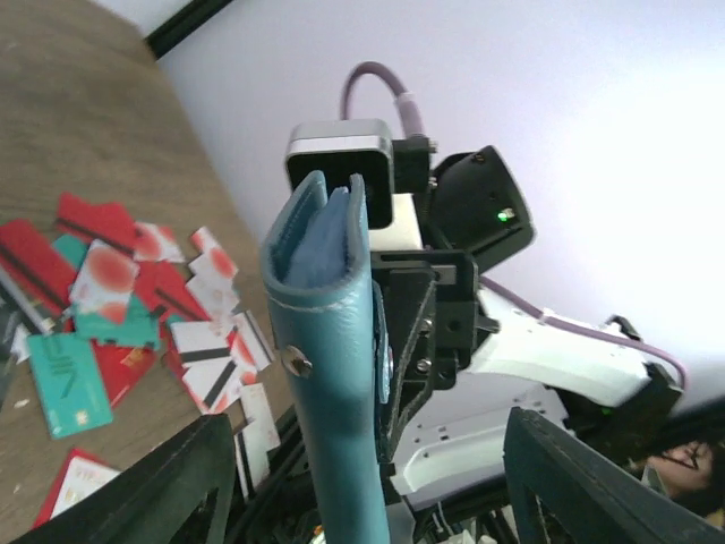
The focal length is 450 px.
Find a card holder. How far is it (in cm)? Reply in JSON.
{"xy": [318, 299], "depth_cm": 7.5}
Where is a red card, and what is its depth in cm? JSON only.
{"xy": [28, 257], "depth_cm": 38.9}
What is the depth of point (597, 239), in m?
0.720
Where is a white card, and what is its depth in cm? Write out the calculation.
Location: (253, 396)
Edges: (249, 386), (269, 449)
Size in the image = sqrt((269 - 249)^2 + (449 - 386)^2) = 66 px
Real size: about 8.4 cm
Depth = focal length * real size / size in the image = 450 * 8.4 / 66 = 57.3 cm
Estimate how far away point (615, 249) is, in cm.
71.7
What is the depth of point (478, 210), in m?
0.268
